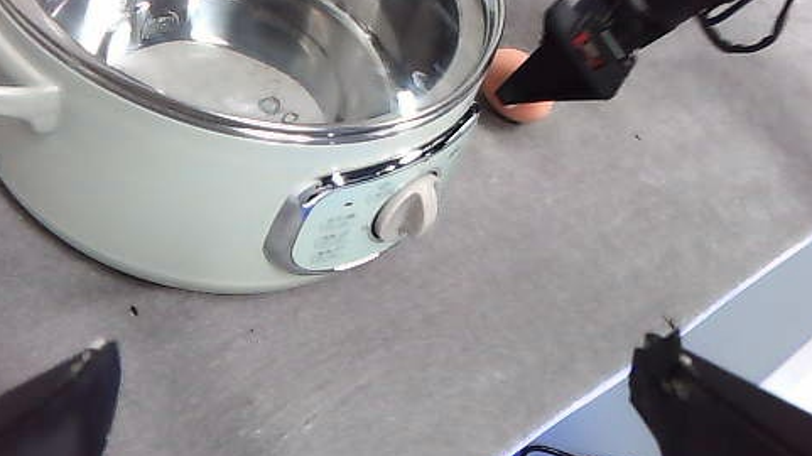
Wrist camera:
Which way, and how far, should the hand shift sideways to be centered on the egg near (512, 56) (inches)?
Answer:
right: 3.5
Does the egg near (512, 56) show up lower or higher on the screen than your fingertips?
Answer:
higher
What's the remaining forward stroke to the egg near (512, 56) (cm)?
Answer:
41.3
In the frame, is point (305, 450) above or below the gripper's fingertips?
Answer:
below
